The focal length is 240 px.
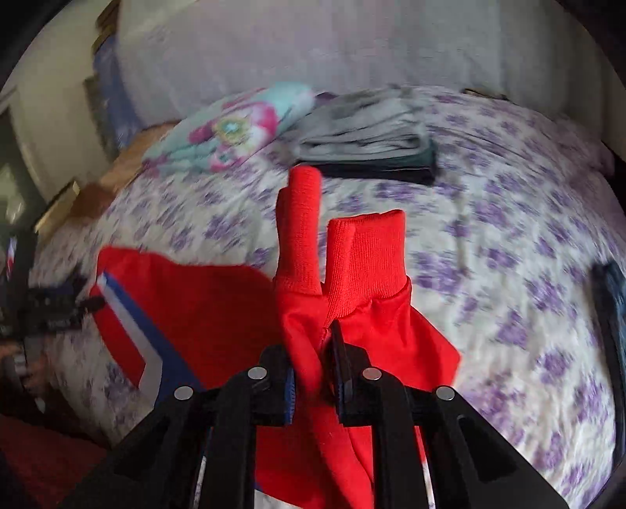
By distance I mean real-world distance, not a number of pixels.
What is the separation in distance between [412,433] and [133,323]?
321 millimetres

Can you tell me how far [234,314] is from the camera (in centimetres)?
23.8

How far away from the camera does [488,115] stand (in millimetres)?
403

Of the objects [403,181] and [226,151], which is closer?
[403,181]

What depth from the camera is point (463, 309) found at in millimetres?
210

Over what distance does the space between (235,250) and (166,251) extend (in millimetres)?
125

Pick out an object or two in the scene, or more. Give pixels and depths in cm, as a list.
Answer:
- pants [218, 305]: 24.6 cm

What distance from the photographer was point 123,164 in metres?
0.57

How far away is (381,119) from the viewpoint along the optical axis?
0.32 metres

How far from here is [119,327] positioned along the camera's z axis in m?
0.23

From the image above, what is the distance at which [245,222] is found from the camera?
346 mm

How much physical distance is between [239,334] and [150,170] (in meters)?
0.68

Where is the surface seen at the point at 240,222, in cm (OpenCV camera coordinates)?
(-11.2, -6.6, 34.8)

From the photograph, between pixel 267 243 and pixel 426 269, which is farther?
pixel 267 243

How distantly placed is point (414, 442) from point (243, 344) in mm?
196

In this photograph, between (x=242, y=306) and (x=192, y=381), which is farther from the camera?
(x=242, y=306)

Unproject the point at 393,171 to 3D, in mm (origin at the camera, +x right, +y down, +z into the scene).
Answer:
(136, -161, 374)

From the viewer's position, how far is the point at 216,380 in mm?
193
